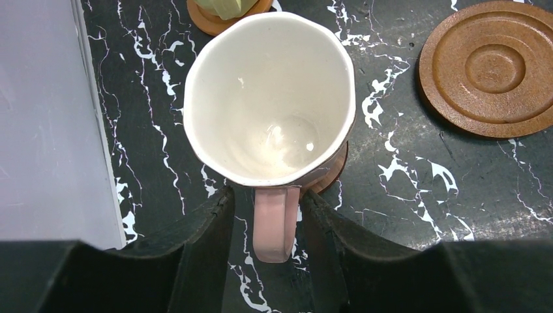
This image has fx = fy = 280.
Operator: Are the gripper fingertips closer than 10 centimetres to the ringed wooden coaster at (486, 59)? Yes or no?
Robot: no
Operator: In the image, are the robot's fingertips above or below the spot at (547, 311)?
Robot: above
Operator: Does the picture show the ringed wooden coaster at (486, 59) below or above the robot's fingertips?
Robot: above
